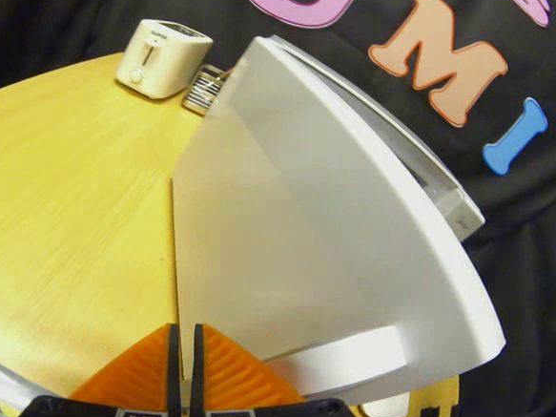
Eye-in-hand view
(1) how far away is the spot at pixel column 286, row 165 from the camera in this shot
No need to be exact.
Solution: Approx. 20 centimetres.
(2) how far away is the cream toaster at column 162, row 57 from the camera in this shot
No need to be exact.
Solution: Approx. 46 centimetres.
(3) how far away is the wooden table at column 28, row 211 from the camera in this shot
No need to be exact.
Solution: Approx. 23 centimetres.
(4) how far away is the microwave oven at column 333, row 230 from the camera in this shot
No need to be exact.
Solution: Approx. 16 centimetres.
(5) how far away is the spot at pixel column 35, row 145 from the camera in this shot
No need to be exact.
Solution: Approx. 29 centimetres.
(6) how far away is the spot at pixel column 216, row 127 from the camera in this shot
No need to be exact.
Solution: Approx. 31 centimetres.
